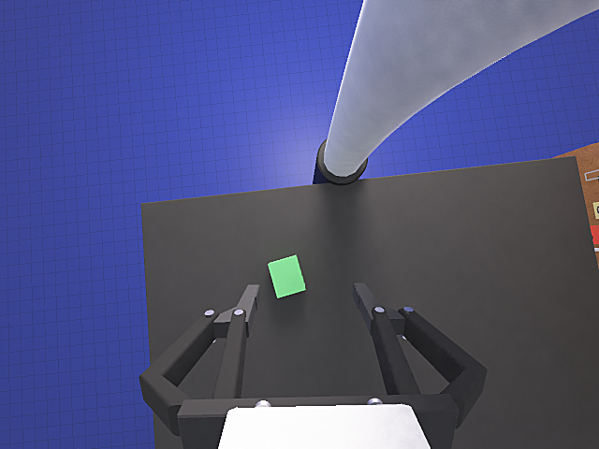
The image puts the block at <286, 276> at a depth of 41 cm.
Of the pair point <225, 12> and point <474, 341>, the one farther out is point <225, 12>.
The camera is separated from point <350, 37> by 130 cm.
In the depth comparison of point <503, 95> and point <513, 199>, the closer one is point <513, 199>.
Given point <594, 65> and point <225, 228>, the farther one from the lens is point <594, 65>.
